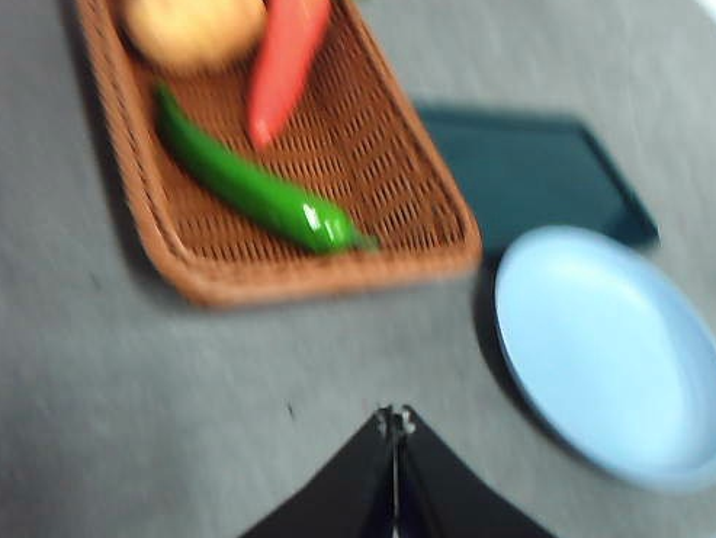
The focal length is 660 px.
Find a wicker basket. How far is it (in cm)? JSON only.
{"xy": [353, 144], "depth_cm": 45.3}
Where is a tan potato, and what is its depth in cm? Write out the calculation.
Position in the image: (192, 10)
Edge pixels: (124, 14), (265, 14)
Apparent size = 265 - 124 = 141 px
True size ≈ 8.6 cm
Depth = focal length · true size / apparent size = 660 · 8.6 / 141 = 40.3 cm
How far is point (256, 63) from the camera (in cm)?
46.4
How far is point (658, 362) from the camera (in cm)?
49.5
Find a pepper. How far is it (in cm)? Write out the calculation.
Position in the image: (283, 207)
Edge pixels: (157, 116), (347, 249)
Apparent size = √((347 - 157)² + (249 - 116)²) = 232 px
True size ≈ 14.0 cm
Depth = focal length · true size / apparent size = 660 · 14.0 / 232 = 39.8 cm
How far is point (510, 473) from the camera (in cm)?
38.6
